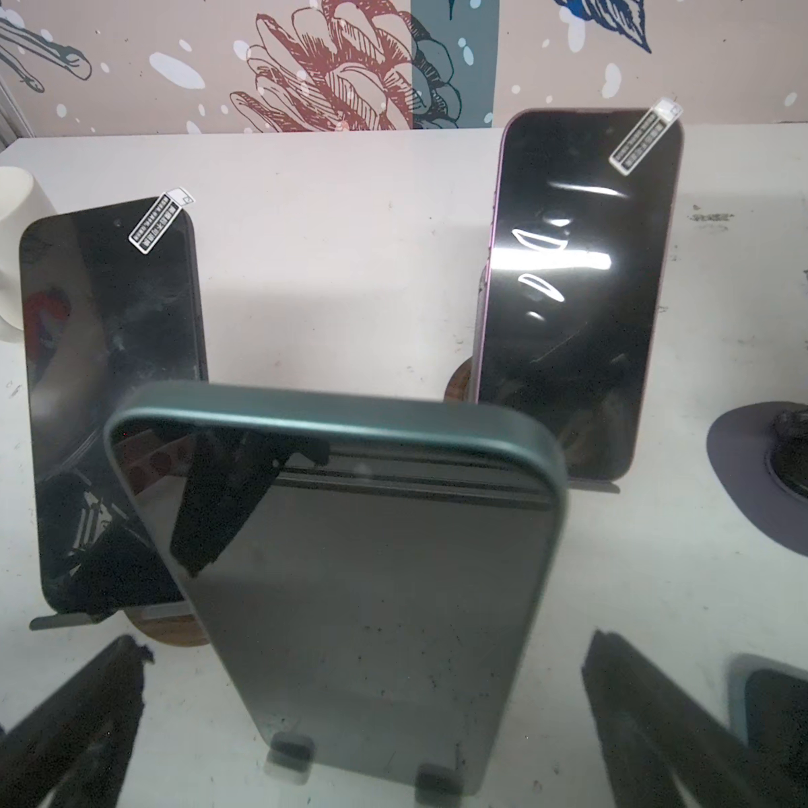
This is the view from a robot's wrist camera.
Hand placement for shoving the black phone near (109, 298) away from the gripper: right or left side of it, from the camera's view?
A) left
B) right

B

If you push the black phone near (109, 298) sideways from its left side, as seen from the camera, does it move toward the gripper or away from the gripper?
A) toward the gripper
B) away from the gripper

A

